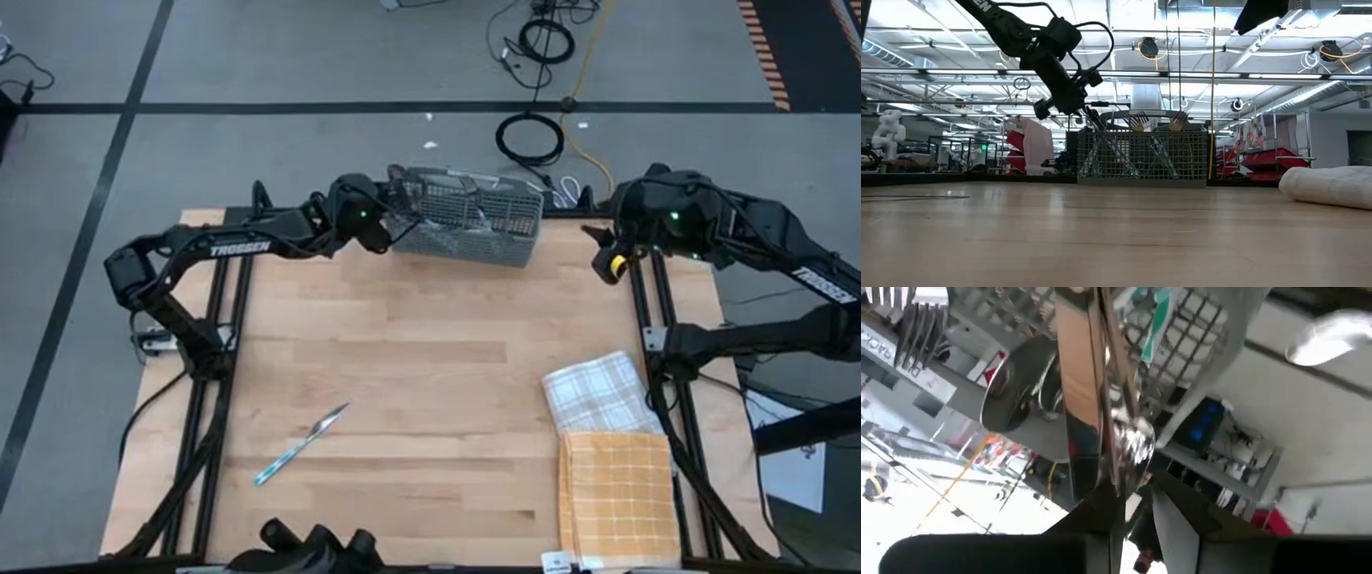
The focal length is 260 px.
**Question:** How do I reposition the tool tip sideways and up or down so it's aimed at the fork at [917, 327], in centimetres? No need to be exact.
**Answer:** The planar move that aligns the end effector with the fork at [917, 327] is 13 centimeters to the left and 6 centimeters up.

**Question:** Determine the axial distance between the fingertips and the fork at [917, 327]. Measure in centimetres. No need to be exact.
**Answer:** Along the tool axis, the fork at [917, 327] sits beyond the tool tip by 7 centimeters.

